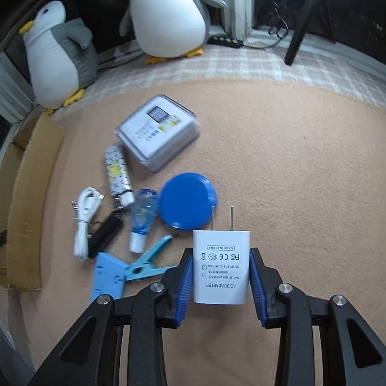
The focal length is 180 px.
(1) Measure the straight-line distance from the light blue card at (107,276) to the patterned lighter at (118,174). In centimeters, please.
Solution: approximately 10.2 cm
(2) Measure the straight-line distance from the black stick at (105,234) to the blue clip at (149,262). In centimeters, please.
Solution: approximately 5.3 cm
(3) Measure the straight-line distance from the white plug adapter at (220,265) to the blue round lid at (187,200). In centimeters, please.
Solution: approximately 6.3 cm
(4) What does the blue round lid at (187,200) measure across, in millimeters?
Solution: approximately 50 mm
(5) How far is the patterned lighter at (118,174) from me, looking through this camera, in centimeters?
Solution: approximately 16.5 cm
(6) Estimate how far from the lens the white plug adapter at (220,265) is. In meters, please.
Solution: approximately 0.108 m
